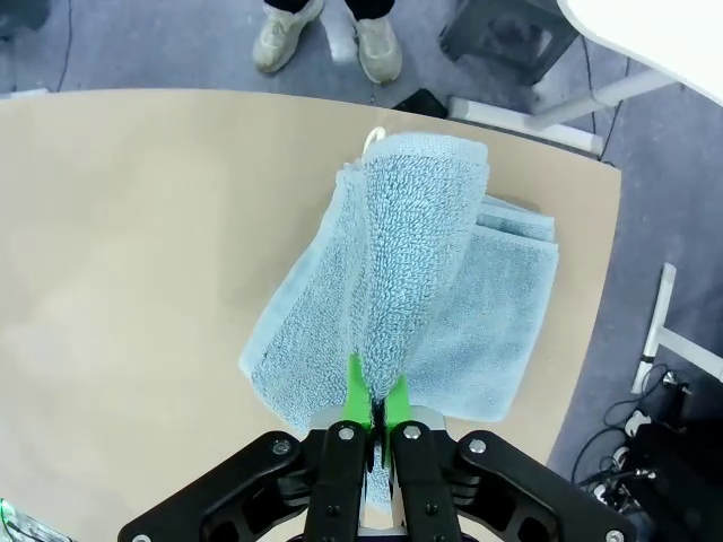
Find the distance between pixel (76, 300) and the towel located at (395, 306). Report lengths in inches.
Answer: 14.2
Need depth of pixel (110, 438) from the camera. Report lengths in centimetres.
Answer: 36.4
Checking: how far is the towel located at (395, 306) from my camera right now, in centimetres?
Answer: 12.8
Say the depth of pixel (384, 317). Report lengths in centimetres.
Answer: 12.8
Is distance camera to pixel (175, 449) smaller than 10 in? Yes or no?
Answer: No
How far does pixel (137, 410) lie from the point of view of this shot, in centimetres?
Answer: 35.6
